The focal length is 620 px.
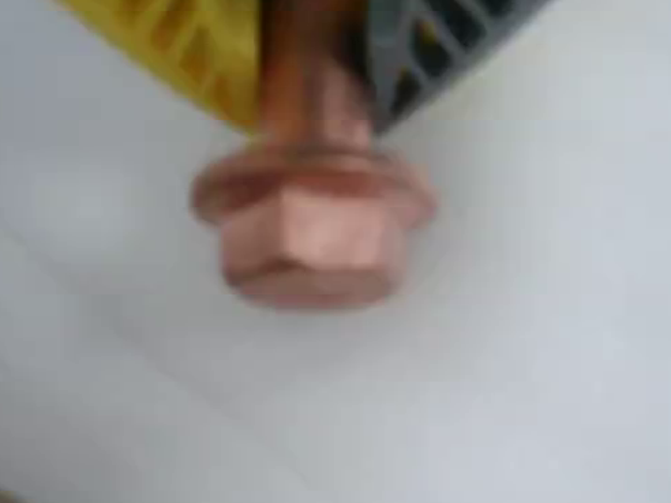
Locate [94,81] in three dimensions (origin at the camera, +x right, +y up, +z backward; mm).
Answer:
(-42, 30, -109)

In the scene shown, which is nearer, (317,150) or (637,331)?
(317,150)

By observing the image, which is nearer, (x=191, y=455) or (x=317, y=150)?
(x=317, y=150)

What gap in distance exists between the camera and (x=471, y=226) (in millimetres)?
123

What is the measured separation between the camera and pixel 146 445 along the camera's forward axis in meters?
0.120

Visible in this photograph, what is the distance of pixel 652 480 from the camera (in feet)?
0.451

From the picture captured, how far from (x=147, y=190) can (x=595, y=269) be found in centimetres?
9.0

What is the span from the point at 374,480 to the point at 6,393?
0.239 feet

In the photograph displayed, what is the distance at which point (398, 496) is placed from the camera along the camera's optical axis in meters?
0.129

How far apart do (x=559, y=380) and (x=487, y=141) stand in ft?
0.172

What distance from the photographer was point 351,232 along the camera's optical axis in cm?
8.6

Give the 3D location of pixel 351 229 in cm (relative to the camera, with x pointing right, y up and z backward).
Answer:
(0.2, 0.3, -8.7)

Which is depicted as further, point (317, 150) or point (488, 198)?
point (488, 198)

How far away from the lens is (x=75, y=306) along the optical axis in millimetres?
114

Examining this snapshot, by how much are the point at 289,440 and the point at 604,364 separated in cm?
6.8

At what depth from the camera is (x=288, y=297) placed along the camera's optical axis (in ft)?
0.315

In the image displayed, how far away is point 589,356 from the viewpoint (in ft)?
0.430

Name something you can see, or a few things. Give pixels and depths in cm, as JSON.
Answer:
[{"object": "copper bolt", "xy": [310, 217], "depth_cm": 8.5}]
